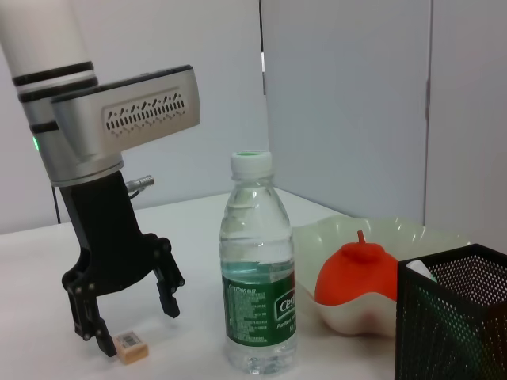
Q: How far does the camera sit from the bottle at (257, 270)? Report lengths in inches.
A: 14.3 inches.
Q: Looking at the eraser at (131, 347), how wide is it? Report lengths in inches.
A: 1.0 inches.
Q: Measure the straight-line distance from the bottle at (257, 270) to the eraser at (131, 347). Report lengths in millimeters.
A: 142 millimeters.
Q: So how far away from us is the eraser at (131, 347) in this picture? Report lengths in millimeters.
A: 415 millimeters.
